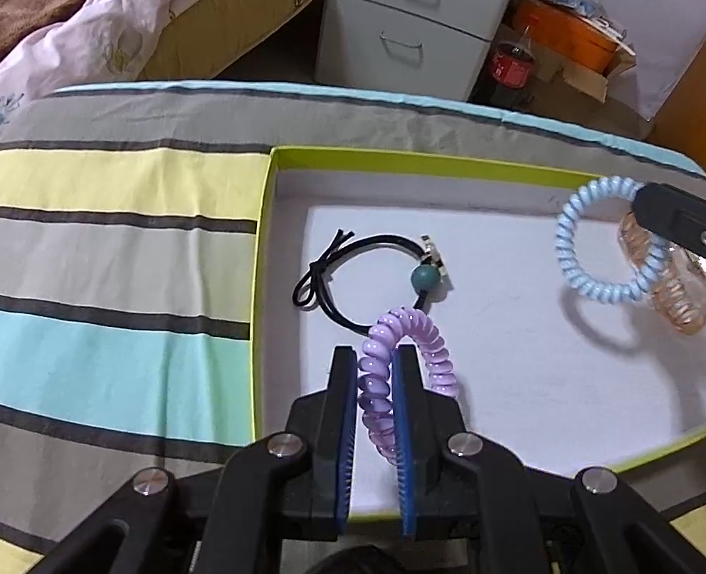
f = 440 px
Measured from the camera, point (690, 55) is 91.7 cm away.
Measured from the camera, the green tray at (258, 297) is 15.8 cm away.
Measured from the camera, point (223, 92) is 24.7 cm away.
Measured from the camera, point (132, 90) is 24.1 cm away.
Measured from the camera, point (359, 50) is 91.9 cm away.
